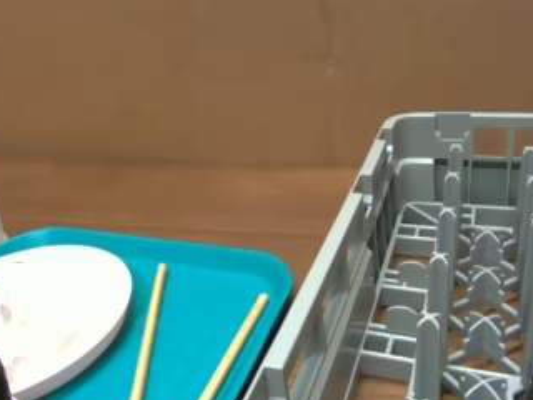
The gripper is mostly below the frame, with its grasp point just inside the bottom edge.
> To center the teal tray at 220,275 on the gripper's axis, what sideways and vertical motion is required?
Left by 0.039 m / down by 0.184 m
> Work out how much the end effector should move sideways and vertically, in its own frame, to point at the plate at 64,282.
Left by 0.172 m / down by 0.191 m
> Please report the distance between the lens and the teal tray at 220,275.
0.453 m
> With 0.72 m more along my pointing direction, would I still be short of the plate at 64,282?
Nope
